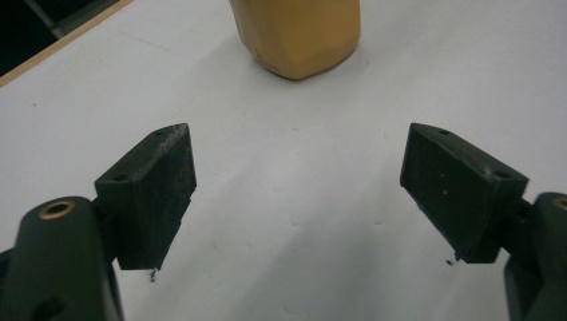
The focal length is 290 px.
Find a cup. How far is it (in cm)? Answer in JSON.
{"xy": [298, 34], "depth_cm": 16.4}
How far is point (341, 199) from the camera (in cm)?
13.4
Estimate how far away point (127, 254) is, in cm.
7.5
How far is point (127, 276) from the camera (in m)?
0.136
